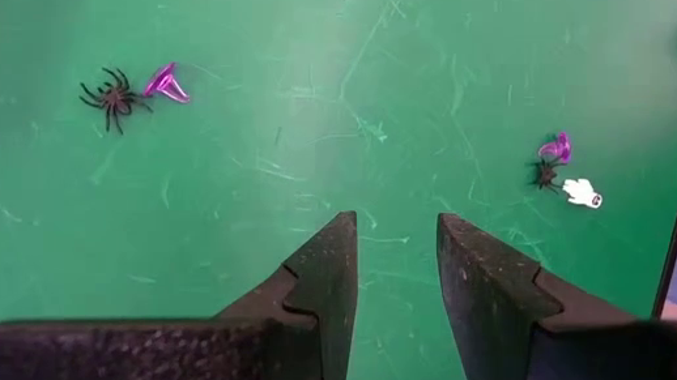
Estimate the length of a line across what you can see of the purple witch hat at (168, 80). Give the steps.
True size ≈ 1.8 cm
Opposite edges: (166, 95), (172, 63)
Size in the image = √((172 - 166)² + (95 - 63)²) = 33 px
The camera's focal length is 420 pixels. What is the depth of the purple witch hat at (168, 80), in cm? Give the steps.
Depth = focal length · true size / size in the image = 420 · 1.8 / 33 = 22.9 cm
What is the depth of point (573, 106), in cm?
34.0
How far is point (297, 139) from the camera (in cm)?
26.4
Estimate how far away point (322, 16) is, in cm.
26.5
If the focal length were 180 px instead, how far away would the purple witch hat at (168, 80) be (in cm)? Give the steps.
Depth = focal length · true size / size in the image = 180 · 1.8 / 33 = 9.8 cm
